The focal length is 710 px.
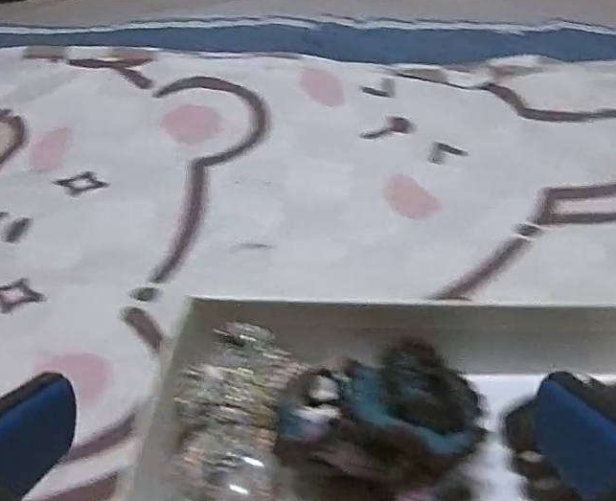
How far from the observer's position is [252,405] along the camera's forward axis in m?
0.305

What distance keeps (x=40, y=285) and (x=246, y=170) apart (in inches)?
6.12

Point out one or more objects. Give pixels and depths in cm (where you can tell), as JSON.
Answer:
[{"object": "dark blue-brown scrunchie", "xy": [390, 428], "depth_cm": 26.5}, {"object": "dark hair clip", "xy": [526, 459]}, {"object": "bear-print blanket", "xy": [258, 152], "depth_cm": 48.0}]

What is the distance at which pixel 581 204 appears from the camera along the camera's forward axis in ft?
1.430

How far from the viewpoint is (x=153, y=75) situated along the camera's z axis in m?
0.542

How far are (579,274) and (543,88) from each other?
18.7 centimetres

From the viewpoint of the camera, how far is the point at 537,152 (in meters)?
0.474

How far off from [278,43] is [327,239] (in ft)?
0.773

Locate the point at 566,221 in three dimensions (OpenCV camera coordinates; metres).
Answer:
(0.161, -0.017, 0.425)

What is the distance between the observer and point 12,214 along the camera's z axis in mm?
442

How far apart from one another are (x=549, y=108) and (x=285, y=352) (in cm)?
29.6

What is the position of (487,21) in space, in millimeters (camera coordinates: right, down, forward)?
(168, -213, 630)

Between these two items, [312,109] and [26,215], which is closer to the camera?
[26,215]

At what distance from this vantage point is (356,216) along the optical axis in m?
0.441

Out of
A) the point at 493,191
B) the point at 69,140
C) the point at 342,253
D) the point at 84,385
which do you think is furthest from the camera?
the point at 69,140

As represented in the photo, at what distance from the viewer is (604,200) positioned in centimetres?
43.8

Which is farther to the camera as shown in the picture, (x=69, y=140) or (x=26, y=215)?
(x=69, y=140)

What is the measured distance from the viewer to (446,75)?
1.786ft
